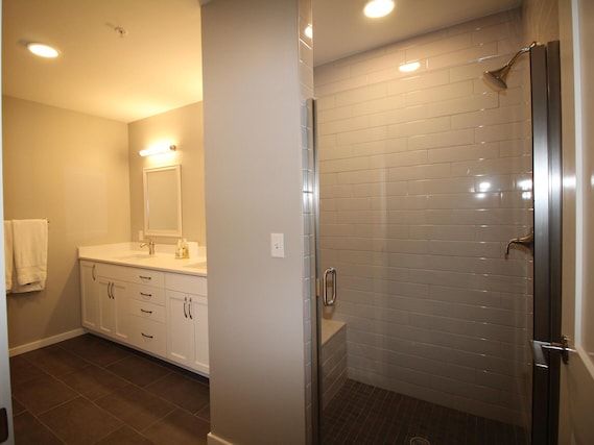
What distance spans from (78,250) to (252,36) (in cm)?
321

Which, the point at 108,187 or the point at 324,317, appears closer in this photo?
the point at 324,317

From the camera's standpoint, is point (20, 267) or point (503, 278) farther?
point (20, 267)

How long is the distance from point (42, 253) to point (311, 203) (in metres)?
3.14

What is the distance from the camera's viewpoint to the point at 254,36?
144cm

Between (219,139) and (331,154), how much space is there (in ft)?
3.21

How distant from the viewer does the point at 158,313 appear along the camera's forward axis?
2.50 meters

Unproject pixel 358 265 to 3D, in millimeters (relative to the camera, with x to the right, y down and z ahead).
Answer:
(475, 337, 2237)

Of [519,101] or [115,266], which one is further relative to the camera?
[115,266]

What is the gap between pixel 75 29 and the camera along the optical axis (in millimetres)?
1766

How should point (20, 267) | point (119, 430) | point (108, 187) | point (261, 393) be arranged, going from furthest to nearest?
point (108, 187), point (20, 267), point (119, 430), point (261, 393)

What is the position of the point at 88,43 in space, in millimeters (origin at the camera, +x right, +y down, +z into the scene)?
(-1481, -1269, 1915)

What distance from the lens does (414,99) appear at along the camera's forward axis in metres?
2.00

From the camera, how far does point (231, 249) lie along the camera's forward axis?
5.10 feet

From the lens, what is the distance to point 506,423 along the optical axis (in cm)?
177

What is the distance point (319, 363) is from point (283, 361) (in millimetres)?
198

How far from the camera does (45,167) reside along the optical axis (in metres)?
2.91

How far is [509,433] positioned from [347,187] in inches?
71.7

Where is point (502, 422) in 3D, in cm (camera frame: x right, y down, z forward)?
(125, 122, 179)

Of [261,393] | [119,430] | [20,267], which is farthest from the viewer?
[20,267]

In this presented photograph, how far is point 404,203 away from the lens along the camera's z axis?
208cm

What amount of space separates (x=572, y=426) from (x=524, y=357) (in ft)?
3.54

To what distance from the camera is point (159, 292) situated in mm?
2491
